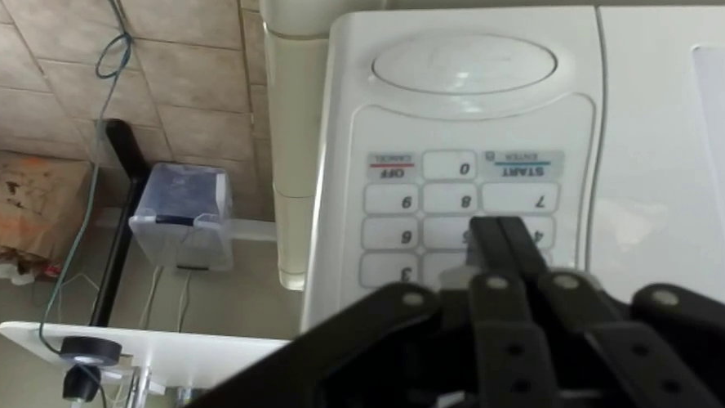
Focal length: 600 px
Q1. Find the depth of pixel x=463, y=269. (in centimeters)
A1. Approx. 17.3 centimeters

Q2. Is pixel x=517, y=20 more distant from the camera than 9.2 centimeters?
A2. Yes

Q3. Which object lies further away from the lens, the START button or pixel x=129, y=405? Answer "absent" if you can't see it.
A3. Pixel x=129, y=405

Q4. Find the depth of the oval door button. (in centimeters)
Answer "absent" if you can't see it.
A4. Approx. 20.7 centimeters

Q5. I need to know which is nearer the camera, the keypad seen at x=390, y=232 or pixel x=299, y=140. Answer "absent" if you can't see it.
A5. The keypad seen at x=390, y=232

